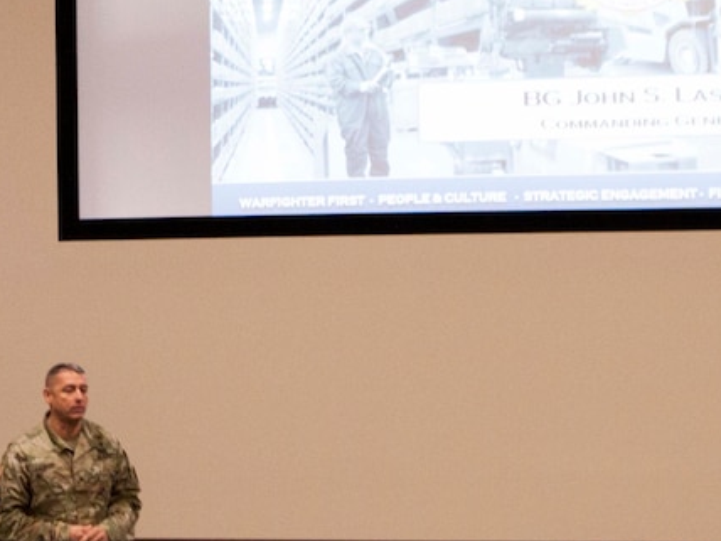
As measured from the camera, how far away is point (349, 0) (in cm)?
878

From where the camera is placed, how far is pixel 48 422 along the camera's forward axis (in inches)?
233

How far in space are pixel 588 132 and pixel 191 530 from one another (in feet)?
8.86

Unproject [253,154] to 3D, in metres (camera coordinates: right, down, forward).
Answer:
(-0.50, -0.55, 8.90)

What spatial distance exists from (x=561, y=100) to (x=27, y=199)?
106 inches

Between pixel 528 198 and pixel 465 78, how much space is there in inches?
24.0

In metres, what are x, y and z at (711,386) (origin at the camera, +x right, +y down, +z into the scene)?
(1.58, 0.52, 8.71)

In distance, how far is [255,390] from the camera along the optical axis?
359 inches

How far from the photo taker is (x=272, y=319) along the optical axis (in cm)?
909

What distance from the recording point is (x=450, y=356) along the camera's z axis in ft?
29.3

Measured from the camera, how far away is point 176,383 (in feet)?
30.1

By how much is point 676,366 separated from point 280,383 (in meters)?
1.85

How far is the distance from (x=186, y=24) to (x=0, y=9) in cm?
102

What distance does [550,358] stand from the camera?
29.0ft

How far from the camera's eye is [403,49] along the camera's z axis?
28.5ft

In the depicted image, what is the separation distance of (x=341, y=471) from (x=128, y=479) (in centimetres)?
311

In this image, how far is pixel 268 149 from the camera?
8.87m

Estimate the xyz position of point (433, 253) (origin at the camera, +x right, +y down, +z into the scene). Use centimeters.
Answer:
(34, -8, 889)
